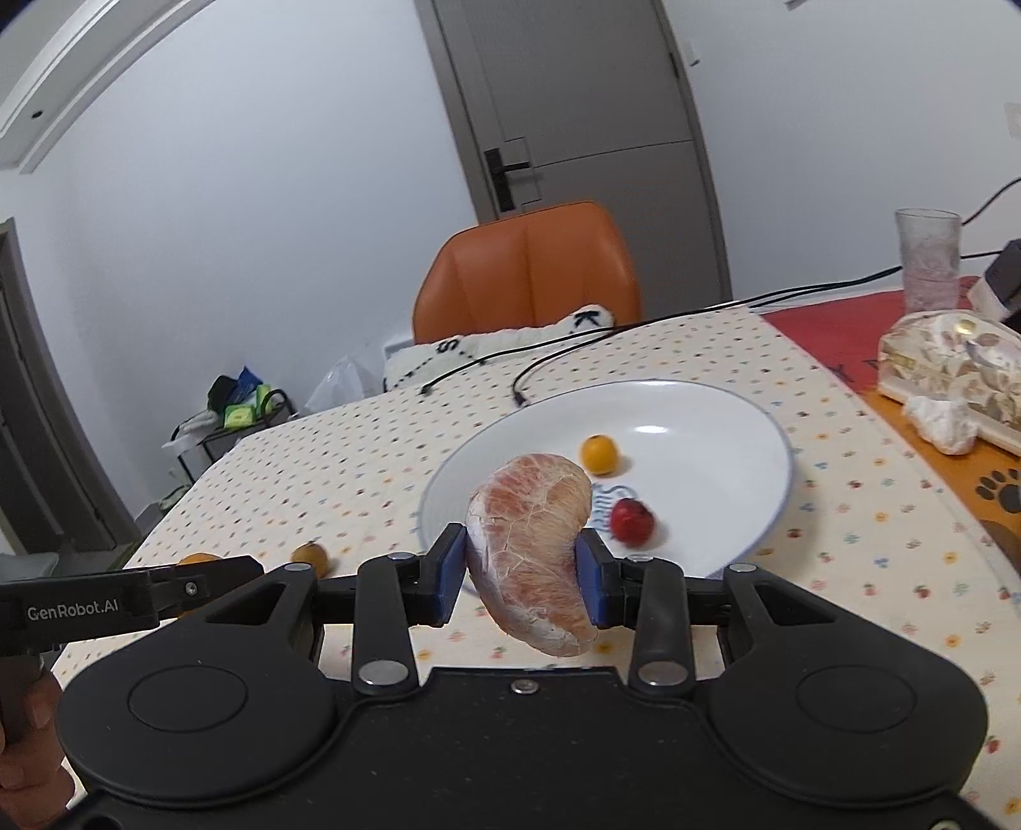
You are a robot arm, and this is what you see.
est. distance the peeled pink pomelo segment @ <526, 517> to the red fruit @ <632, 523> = 11.4 cm.
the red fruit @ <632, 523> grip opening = 2.5 cm.
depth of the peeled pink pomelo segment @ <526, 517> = 13.0 cm.
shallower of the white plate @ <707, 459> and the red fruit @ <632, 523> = The red fruit.
